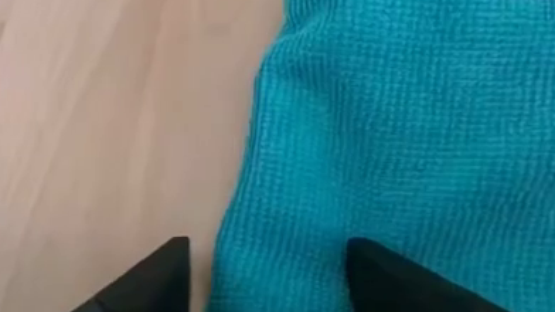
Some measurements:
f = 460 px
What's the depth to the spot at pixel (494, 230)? 10.9 centimetres
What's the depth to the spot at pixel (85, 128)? 12.0 centimetres
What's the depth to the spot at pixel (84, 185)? 11.5 centimetres
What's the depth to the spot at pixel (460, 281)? 10.6 centimetres
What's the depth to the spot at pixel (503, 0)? 11.9 centimetres
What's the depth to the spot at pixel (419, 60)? 11.7 centimetres
